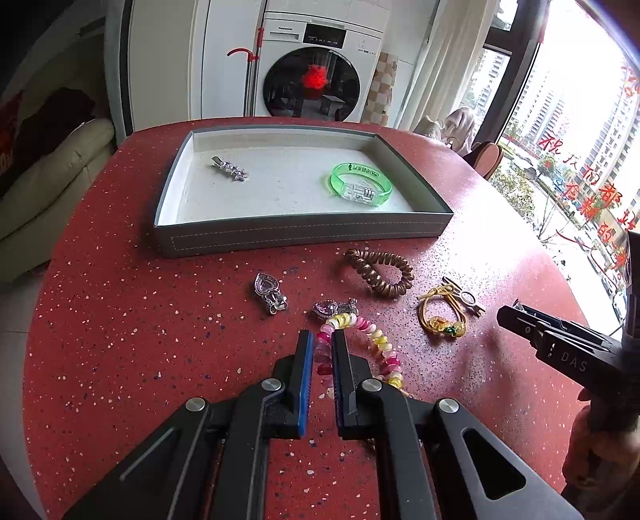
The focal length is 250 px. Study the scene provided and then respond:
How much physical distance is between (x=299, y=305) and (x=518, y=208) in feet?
16.24

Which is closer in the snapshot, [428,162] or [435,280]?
[435,280]

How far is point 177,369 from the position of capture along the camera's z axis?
0.432 ft

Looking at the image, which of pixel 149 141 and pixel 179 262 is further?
pixel 149 141

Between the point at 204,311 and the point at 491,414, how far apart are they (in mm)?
242

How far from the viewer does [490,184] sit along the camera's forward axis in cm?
44.5

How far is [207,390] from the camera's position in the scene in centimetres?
12.9

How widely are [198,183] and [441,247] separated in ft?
0.94

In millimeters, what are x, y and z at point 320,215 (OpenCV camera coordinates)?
(-2, -46, 191)

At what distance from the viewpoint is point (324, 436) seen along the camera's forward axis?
0.413 feet

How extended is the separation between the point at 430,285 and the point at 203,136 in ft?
1.12

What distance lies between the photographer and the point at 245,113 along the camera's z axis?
86.7cm

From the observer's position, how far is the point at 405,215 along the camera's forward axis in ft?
0.71

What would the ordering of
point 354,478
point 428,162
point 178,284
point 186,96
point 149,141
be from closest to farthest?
point 354,478 → point 178,284 → point 149,141 → point 428,162 → point 186,96

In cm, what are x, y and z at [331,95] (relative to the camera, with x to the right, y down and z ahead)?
(4.2, -91.5, 102.6)

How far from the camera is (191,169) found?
26.1cm

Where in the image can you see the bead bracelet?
(360,352)

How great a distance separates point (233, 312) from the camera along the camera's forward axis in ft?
0.54
